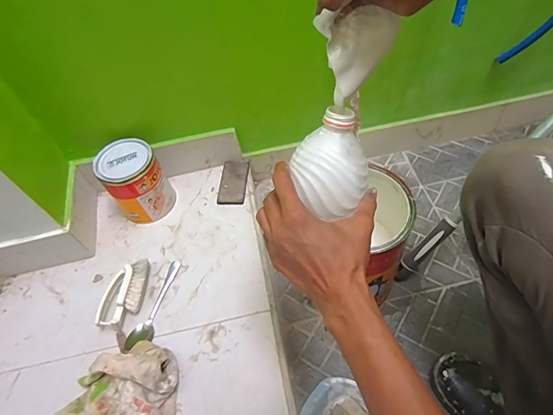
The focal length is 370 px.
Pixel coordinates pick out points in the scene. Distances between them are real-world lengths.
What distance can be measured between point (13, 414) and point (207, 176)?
0.519m

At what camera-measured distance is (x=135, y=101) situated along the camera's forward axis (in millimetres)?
728

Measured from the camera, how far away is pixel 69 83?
0.669 m

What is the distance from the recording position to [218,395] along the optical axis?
22.74 inches

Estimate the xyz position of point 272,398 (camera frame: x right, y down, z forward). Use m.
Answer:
(-0.005, 0.289, 0.568)

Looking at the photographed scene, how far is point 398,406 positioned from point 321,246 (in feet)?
0.470

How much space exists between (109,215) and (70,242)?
0.409ft

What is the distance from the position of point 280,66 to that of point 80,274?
1.800 ft

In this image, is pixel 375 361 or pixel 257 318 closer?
pixel 375 361

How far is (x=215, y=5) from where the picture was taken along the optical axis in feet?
2.104

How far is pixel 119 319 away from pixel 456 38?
32.44 inches

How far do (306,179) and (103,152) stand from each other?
1.642 ft

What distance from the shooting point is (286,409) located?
55.8cm

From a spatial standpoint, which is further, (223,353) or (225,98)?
(225,98)

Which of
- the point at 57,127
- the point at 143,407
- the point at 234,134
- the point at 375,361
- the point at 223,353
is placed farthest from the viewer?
the point at 234,134

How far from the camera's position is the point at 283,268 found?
0.377 m

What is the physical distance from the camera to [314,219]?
0.354 m

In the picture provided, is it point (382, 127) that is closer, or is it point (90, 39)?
point (90, 39)

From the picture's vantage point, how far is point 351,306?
1.073 feet

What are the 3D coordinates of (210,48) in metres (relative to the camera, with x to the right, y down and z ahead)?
(-0.121, -0.293, 0.696)

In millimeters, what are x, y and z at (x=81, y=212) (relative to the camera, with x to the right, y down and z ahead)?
(-374, 10, 743)

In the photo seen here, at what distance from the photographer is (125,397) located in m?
0.538

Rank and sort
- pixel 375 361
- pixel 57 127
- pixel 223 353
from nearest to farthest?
pixel 375 361, pixel 223 353, pixel 57 127
